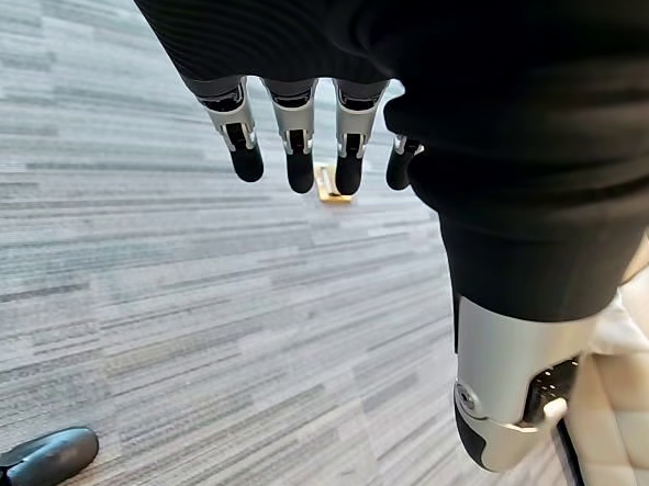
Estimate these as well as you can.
Give the depth of the surface at column 241, row 160 relative to the camera. In meters, please. Answer: The depth of the surface at column 241, row 160 is 0.168m.
From the camera, how far is the surface at column 12, row 337 (meters)? Answer: The estimated depth of the surface at column 12, row 337 from the camera is 0.472m.
Determine the distance from the surface at column 633, row 397 to the surface at column 496, row 375. In meters, please. Answer: A straight line from the surface at column 633, row 397 to the surface at column 496, row 375 would be 1.434m long.
Checking: how far is the surface at column 633, row 397 from my camera right now (meters)? Answer: The estimated depth of the surface at column 633, row 397 from the camera is 1.056m.
